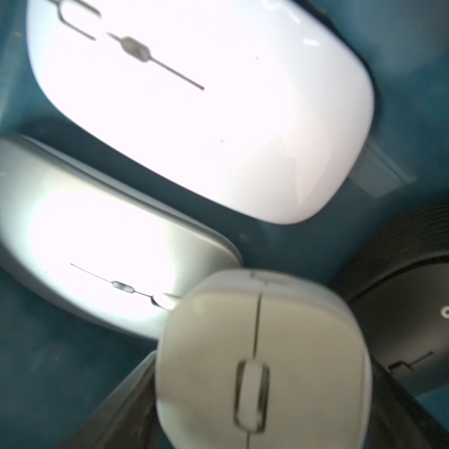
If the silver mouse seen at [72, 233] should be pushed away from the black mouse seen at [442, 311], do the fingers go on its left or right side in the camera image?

right

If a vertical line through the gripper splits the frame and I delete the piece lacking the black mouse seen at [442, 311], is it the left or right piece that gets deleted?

left

